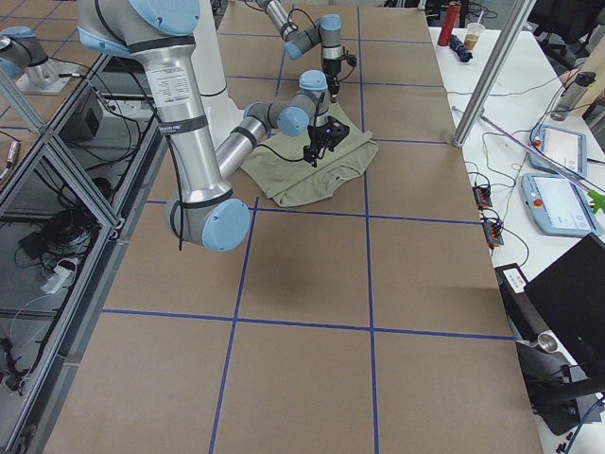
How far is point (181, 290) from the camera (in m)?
1.070
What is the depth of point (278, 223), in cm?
121.4
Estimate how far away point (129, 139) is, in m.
2.427
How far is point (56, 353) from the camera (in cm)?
169.6
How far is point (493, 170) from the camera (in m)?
1.500
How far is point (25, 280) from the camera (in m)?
1.875
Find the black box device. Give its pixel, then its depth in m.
(86, 121), 2.430 m
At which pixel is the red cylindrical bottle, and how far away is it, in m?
(451, 16), 1.952 m
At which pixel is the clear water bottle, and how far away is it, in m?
(573, 92), 1.643 m
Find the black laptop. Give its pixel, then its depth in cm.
(570, 293), 86.1 cm
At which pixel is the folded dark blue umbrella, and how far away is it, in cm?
(456, 44), 202.5 cm
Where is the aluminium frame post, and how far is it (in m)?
(518, 14), 1.016 m
